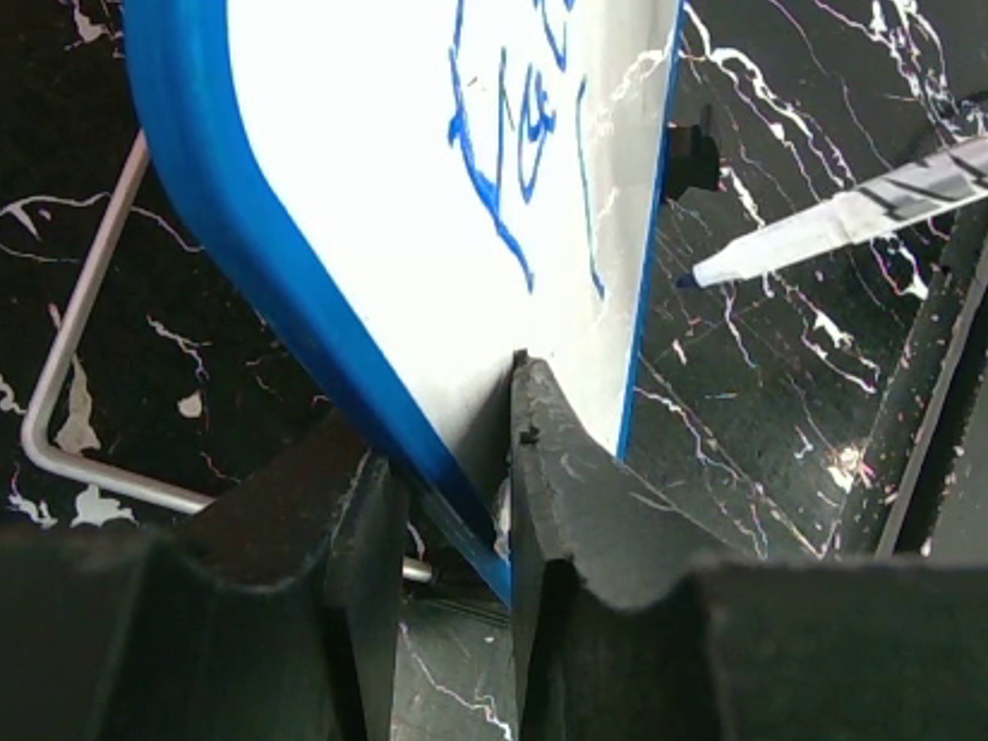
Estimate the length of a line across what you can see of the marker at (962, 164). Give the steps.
True size ≈ 1.0 cm
Opposite edges: (955, 144), (976, 201)
Size in pixels = √((976 − 955)² + (201 − 144)²) = 61 px
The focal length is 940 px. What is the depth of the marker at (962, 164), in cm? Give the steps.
Depth = focal length × true size / size in pixels = 940 × 1.0 / 61 = 15.4 cm
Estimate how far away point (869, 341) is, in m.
0.372
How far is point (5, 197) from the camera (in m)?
0.212
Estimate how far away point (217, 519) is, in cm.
8.1
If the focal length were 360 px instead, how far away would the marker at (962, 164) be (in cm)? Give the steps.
Depth = focal length × true size / size in pixels = 360 × 1.0 / 61 = 5.9 cm
